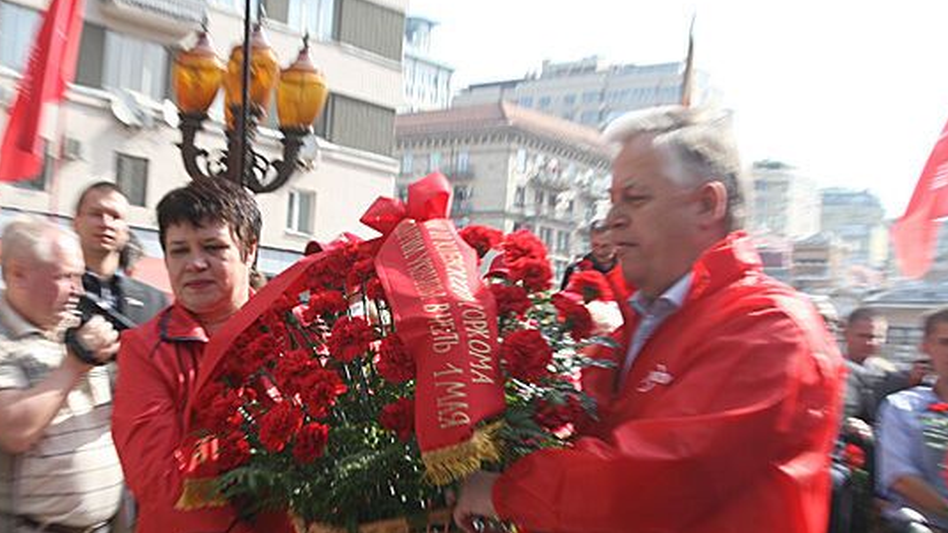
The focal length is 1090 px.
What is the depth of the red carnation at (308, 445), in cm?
204.7
